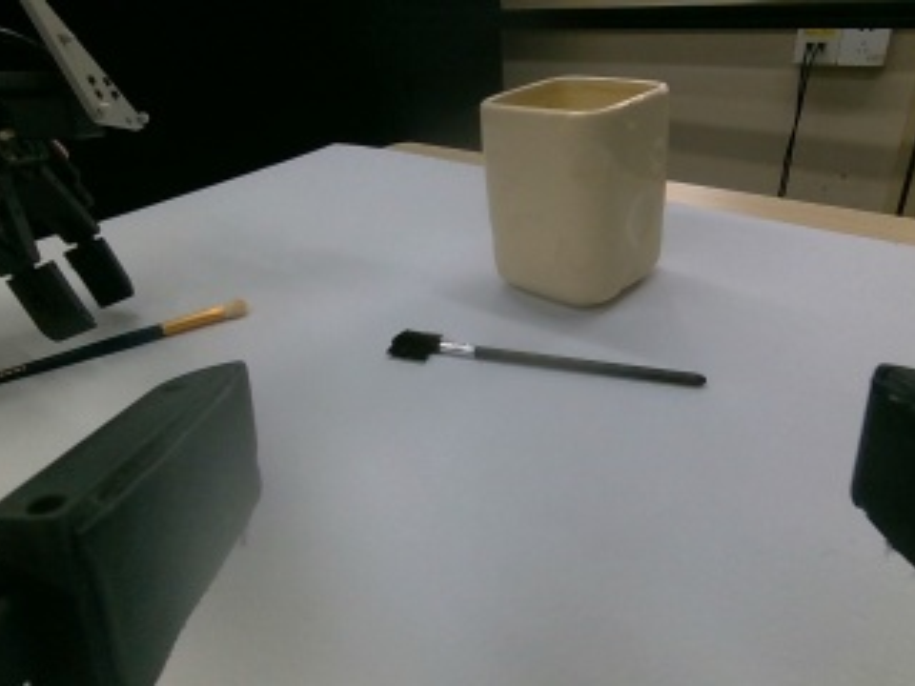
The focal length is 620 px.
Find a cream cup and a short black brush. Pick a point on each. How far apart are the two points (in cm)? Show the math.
Cream cup: pixel (579, 184), depth ≈ 30.9 cm
Short black brush: pixel (564, 367), depth ≈ 30.9 cm
Offset in the image plane ≈ 9.1 cm
Depth offset = 30.9 − 30.9 = 0.0 cm
Distance = √(offset in the image plane² + depth offset²) = √(9.1² + 0.0²) = 9.1 cm
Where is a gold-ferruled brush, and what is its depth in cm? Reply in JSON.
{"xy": [107, 344], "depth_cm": 36.0}
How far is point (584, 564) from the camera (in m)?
0.211
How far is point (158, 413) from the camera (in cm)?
7.3
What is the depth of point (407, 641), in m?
0.193
